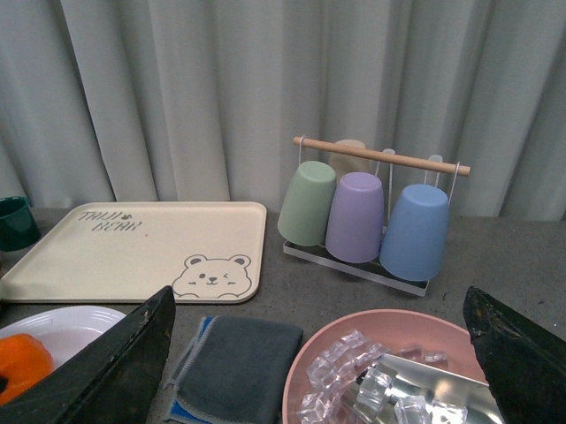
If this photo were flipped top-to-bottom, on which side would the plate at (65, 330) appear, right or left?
Left
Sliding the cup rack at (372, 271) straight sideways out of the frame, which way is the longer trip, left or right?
Left
